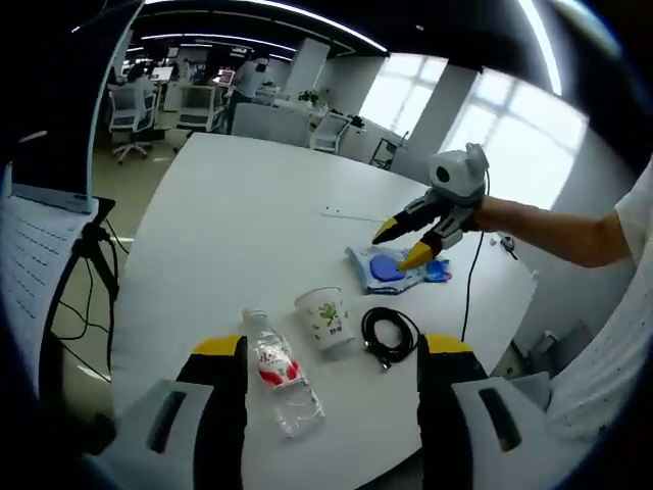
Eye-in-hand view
In the real world, how wide is the paper cup @ (324, 317), in cm?
Approximately 5.6 centimetres
Pick the farther one: the plastic bottle @ (282, 384) or the white bench @ (245, 221).
The white bench
Now find how far the paper cup @ (324, 317) is from the white bench @ (245, 221). Answer in cm.
Approximately 28.8 centimetres
